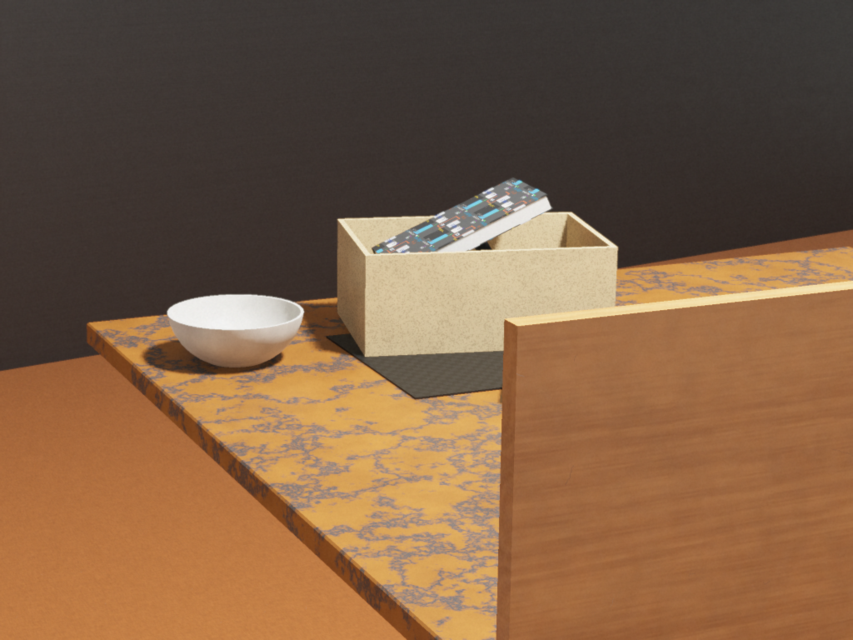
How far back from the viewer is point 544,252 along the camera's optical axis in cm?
227.6

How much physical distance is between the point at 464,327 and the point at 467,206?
0.612 ft

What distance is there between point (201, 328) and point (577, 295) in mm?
448

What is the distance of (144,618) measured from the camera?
365.8cm

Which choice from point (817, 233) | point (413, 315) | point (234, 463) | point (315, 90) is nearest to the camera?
point (234, 463)

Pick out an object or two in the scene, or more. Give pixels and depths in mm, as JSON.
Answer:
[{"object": "book", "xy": [471, 221], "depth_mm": 2326}]

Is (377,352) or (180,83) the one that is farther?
(180,83)

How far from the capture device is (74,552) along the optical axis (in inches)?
156.38

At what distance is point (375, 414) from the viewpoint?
2062 millimetres

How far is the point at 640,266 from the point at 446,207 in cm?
84.2

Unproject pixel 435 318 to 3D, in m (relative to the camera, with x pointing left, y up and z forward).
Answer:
(-0.010, 0.001, 2.270)

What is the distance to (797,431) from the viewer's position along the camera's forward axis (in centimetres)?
144.5

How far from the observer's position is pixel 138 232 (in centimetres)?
534.7

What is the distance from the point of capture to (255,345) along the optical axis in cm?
218.3

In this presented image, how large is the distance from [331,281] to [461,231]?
3472 millimetres

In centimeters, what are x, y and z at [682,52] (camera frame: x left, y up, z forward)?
(-83.6, 87.2, 638.1)

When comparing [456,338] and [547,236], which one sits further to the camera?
[547,236]

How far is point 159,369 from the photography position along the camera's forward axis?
2.210 m
